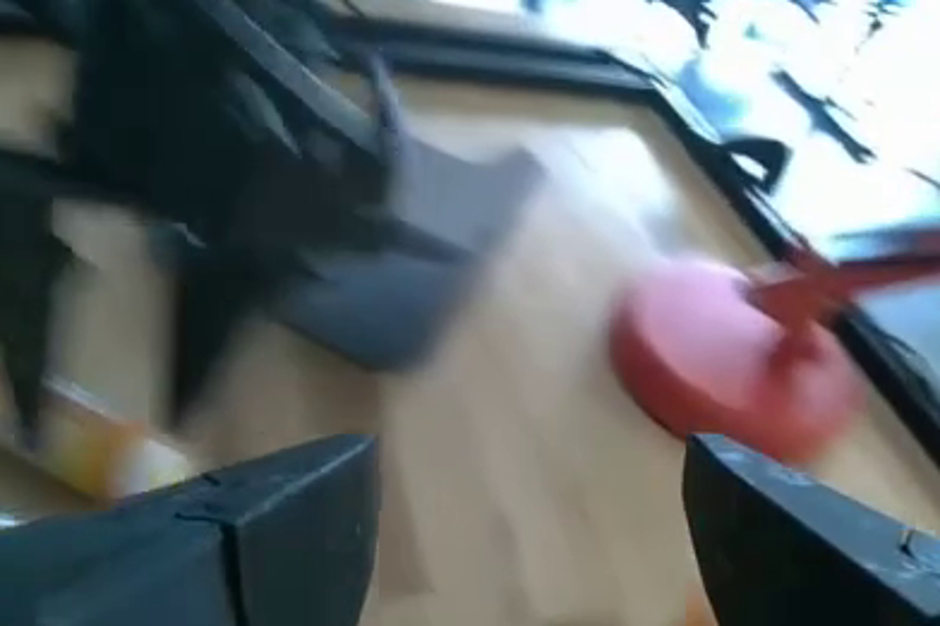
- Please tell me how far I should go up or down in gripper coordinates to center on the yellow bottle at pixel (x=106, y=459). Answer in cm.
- down 9.4 centimetres
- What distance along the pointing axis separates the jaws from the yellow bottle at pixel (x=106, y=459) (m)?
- 0.163 metres
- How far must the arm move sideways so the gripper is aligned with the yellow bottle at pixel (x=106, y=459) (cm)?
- left 14.9 centimetres
